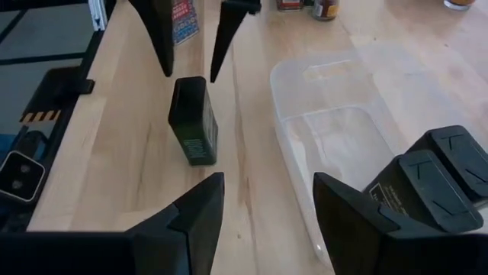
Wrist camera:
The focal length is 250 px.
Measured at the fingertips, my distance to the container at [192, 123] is 131 millimetres.
